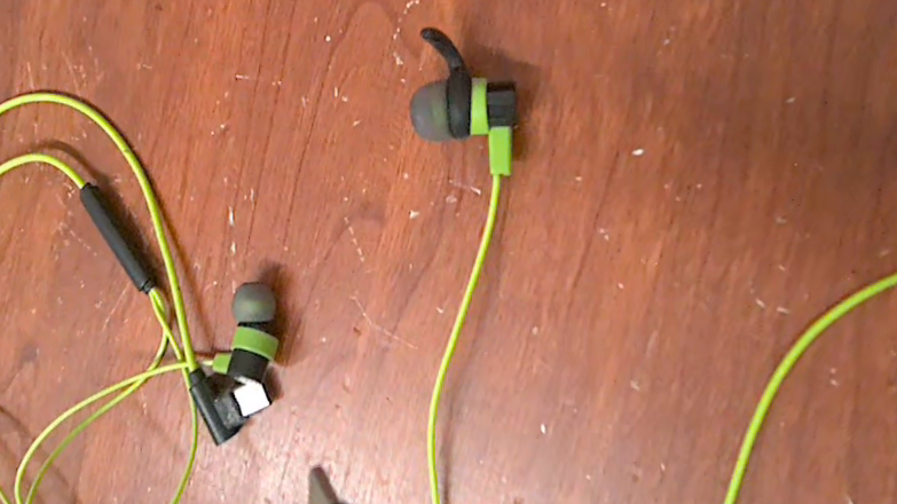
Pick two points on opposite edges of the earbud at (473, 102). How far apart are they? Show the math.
True span ≈ 2.3 cm
Opposite edges: (414, 93), (516, 109)
Span in pixels = sqrt((516 - 414)^2 + (109 - 93)^2) = 103 px
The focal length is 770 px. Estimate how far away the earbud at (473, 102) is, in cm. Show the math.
Distance = focal length * true span / span in pixels = 770 * 2.3 / 103 = 17.2 cm
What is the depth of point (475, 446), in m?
0.18
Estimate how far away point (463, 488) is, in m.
0.18
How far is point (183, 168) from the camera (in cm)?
22.4
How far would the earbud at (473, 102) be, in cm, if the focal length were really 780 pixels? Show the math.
Distance = focal length * true span / span in pixels = 780 * 2.3 / 103 = 17.4 cm
